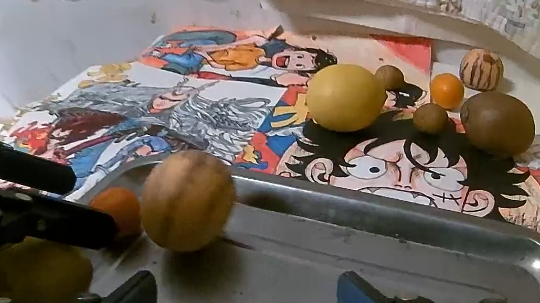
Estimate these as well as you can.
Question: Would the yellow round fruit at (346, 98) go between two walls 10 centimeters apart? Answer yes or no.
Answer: Yes

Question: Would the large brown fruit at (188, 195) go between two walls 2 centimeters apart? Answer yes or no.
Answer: No

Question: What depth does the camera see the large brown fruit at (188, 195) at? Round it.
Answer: 19 centimeters

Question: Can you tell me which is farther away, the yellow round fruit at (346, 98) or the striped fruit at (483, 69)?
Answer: The striped fruit

